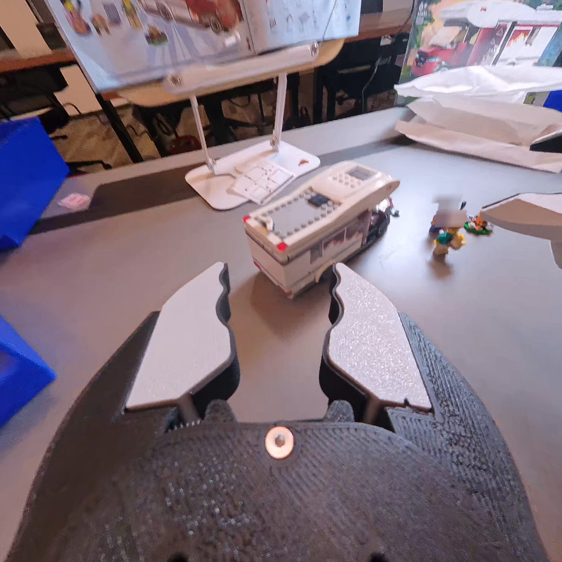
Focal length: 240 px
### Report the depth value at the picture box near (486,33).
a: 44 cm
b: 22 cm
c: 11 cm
a

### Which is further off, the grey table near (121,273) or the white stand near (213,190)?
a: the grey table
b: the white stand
b

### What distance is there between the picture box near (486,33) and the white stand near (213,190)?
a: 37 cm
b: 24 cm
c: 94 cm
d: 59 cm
d

